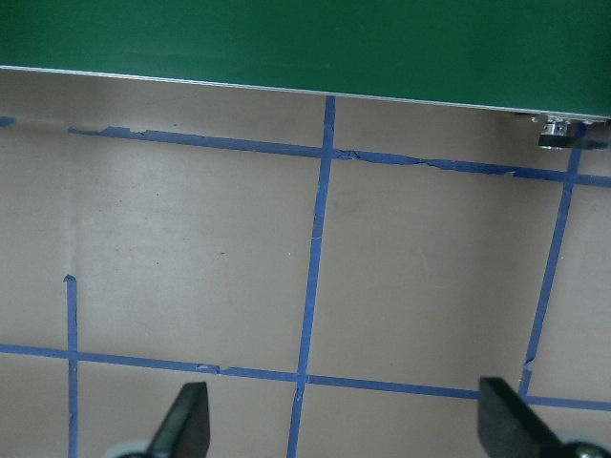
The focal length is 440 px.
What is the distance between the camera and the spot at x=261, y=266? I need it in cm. 45.4 cm.
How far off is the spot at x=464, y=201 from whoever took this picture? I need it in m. Around 0.437 m.
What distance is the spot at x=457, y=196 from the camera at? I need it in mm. 436 mm from the camera.
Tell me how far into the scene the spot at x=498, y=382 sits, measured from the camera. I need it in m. Its depth is about 0.138 m.
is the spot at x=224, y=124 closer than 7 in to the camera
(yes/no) no
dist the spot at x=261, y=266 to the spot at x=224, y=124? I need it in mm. Roughly 145 mm in a straight line.
